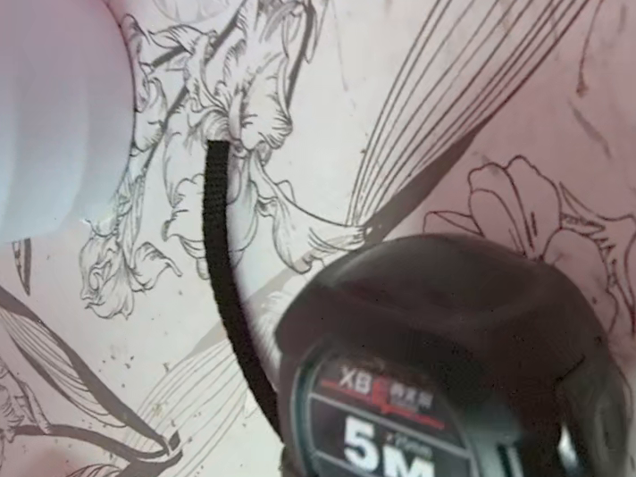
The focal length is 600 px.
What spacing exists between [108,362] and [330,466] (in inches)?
7.44

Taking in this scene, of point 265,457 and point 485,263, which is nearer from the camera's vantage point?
point 485,263

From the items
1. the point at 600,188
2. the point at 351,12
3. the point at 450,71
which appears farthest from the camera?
the point at 351,12

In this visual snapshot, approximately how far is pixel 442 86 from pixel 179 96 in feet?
0.391

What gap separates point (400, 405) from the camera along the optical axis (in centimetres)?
10.7

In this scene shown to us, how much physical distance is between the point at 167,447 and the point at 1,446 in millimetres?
183

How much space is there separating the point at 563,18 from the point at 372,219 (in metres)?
0.072

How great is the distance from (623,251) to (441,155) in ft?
0.167

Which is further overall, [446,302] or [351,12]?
[351,12]

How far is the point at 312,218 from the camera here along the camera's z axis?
0.608ft

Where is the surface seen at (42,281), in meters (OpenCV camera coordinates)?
(-0.128, 0.018, 0.339)

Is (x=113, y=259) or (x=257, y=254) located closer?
(x=257, y=254)

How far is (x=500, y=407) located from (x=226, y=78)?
0.497ft

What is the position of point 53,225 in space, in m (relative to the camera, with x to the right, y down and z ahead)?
(-0.097, -0.006, 0.264)

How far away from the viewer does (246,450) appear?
0.222 metres

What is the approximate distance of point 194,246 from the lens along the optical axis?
0.235 m

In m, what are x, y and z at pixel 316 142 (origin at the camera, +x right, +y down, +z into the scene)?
(0.001, -0.027, 0.181)

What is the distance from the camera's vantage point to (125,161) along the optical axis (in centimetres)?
26.2

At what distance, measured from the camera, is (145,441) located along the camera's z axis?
274mm

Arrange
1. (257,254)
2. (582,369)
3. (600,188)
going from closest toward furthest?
(582,369), (600,188), (257,254)

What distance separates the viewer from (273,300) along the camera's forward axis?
0.203m

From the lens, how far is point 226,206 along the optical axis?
21.7 centimetres

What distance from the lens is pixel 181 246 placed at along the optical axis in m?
0.241
